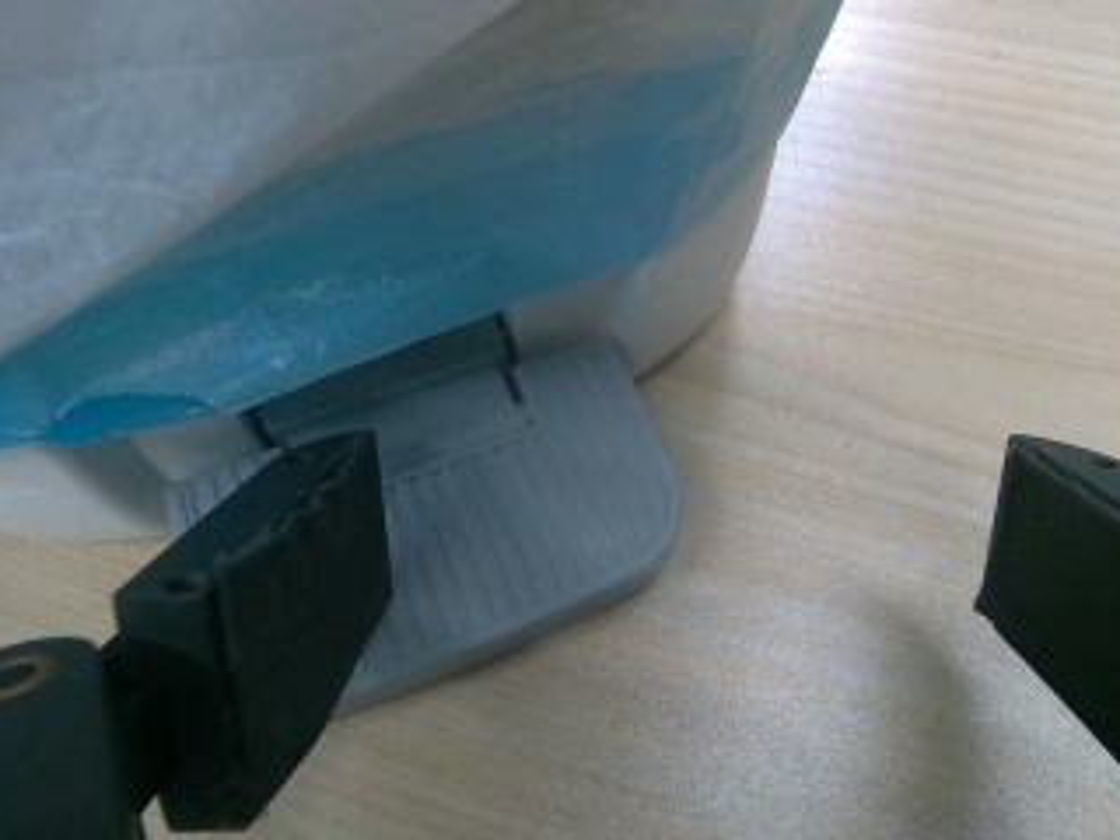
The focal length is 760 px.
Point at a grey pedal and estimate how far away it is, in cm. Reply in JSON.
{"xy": [533, 509], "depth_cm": 11.3}
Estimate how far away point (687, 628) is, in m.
0.11
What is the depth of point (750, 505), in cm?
12.5
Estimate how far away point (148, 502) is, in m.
0.09
